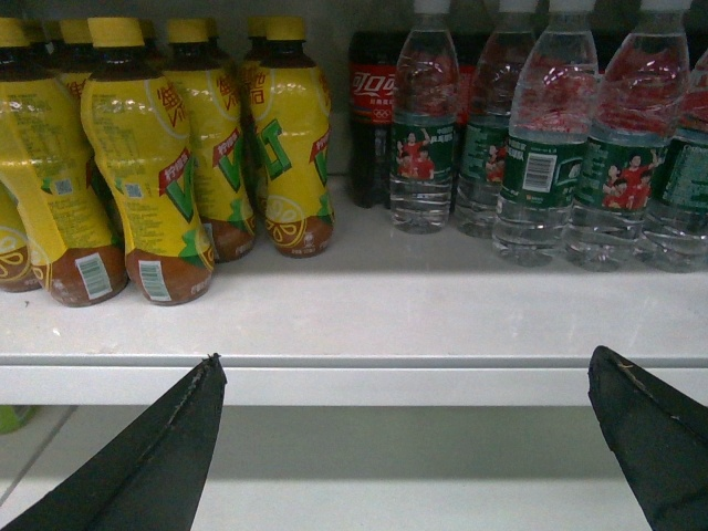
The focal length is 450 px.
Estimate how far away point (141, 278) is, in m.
0.343
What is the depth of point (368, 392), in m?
0.313
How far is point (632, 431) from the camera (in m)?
0.086
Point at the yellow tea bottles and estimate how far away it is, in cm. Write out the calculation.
Pixel: (156, 166)
Endpoints: (100, 172), (190, 144)
Size in pixels = sqrt((190 - 100)^2 + (172 - 144)^2) = 94 px
Real size ≈ 6.3 cm
Distance = focal length * real size / size in pixels = 450 * 6.3 / 94 = 30.2 cm
